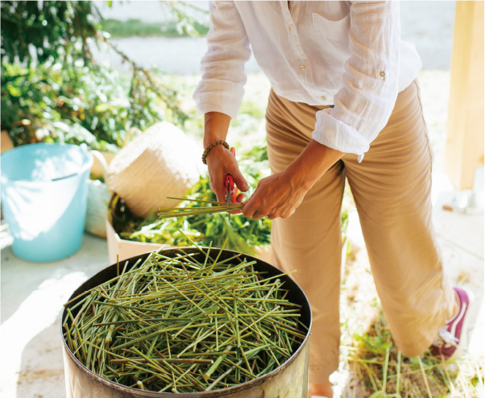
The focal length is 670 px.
Is the wicker basket seen at 155,168's width under 0.2 m?
=> No.
Is the khaki pants's width under 0.3 m?
=> No.
how long the scissors is? Answer in meters.
=> My estimate is 0.17 m.
